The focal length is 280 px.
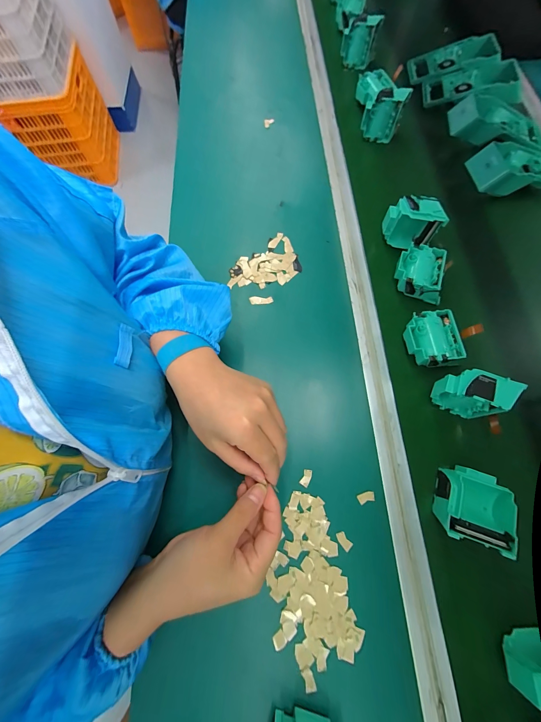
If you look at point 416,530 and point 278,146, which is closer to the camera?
point 416,530

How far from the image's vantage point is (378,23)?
606 mm

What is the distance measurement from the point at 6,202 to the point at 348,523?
43.2 centimetres

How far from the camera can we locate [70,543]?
0.641ft

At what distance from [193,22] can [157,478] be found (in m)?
1.705

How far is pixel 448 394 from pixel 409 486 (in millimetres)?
126

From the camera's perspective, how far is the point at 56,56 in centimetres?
111.6

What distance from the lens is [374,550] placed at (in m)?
0.332

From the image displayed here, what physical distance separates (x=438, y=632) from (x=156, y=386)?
1.317ft

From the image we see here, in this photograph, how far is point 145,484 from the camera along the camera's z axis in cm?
25.4

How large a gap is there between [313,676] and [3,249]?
466mm

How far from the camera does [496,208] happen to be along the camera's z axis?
516 mm

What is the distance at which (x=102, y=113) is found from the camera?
150.1cm

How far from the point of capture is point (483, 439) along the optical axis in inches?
15.36

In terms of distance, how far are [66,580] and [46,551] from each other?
2.9 centimetres

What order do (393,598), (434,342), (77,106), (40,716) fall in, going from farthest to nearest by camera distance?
(77,106) > (434,342) > (393,598) > (40,716)

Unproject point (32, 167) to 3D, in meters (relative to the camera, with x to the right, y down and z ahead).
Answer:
(-0.180, -0.146, 0.212)

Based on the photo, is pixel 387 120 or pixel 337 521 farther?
pixel 387 120

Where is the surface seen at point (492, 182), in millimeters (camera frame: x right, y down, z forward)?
(387, -310, 490)

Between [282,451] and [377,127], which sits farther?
[377,127]

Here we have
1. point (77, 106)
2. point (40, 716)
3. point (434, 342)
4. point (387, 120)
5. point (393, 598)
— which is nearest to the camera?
point (40, 716)

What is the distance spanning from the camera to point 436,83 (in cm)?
62.2

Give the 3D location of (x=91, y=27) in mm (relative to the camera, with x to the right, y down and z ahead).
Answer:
(-843, -1567, 1326)
